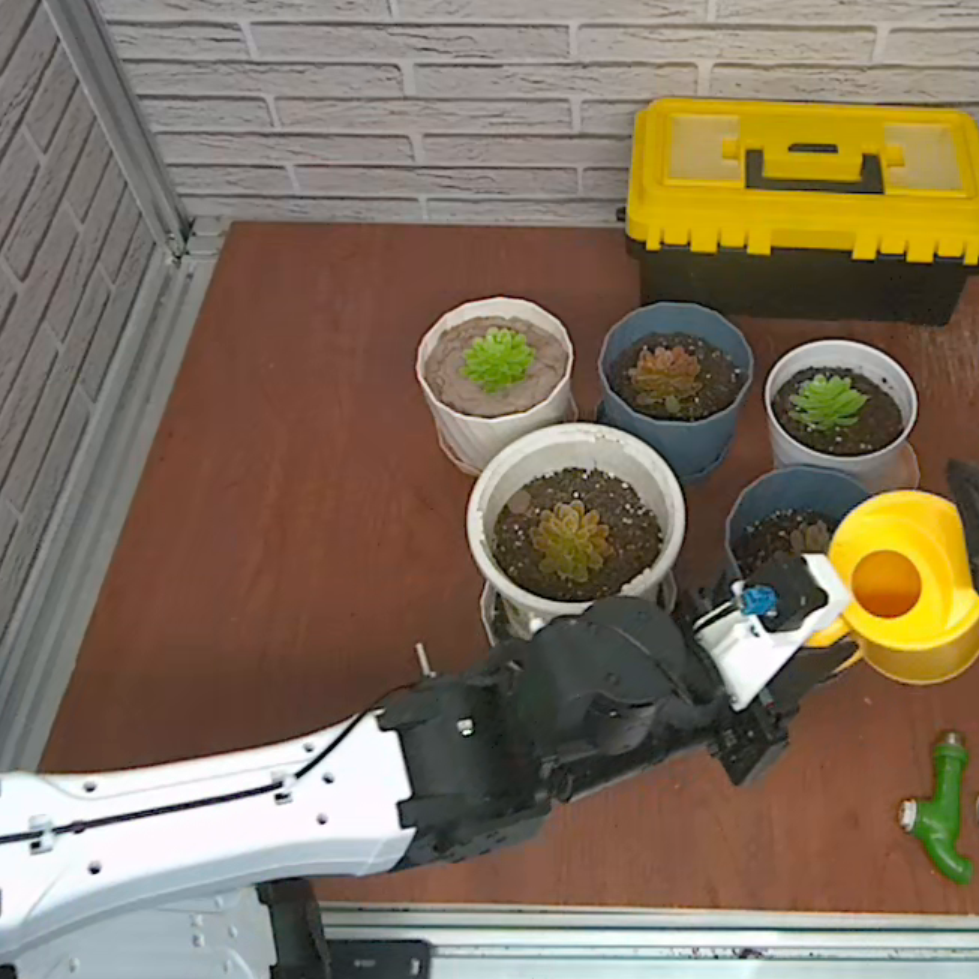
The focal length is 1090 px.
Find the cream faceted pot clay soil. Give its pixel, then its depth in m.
(492, 369), 0.952 m
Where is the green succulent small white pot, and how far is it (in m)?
(825, 402), 0.951 m
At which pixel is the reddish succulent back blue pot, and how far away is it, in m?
(664, 375), 0.966 m
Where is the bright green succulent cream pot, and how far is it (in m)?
(499, 359), 0.953 m
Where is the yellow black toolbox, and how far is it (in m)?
(796, 210), 1.019 m
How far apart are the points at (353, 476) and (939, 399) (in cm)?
58.0
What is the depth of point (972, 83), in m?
1.123
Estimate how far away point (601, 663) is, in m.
0.516
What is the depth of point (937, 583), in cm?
62.7
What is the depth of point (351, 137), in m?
1.174
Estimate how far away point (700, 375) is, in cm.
97.9
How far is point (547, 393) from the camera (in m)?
0.940
